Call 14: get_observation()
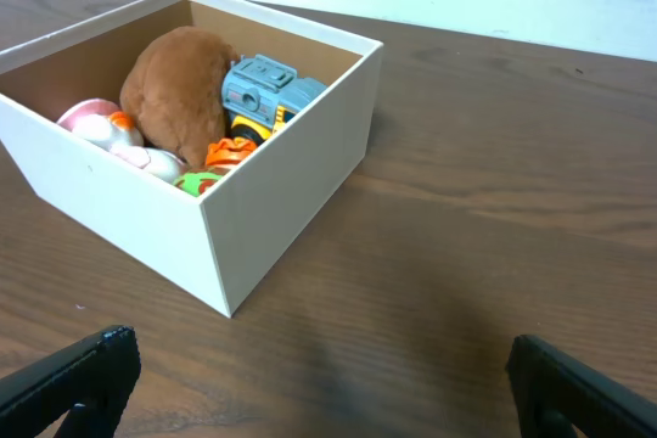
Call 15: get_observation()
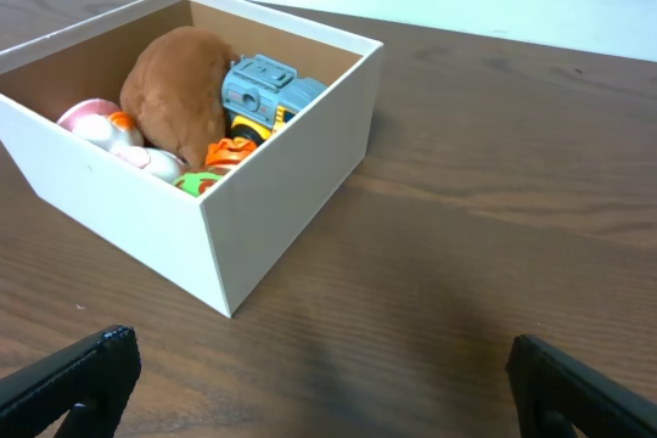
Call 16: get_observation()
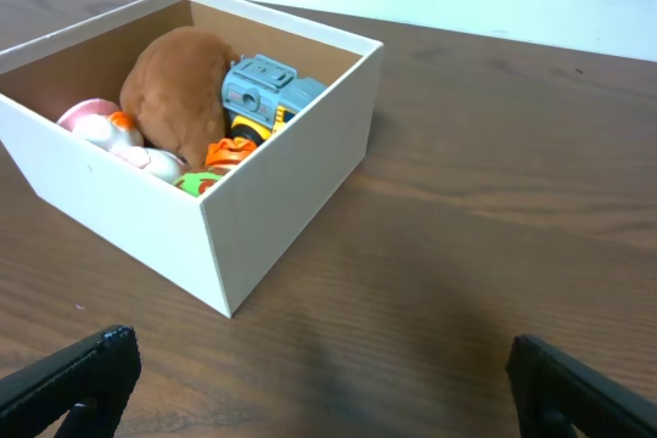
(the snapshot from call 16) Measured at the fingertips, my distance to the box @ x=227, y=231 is 112 mm.
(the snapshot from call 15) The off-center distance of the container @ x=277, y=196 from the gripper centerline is 25 mm left.
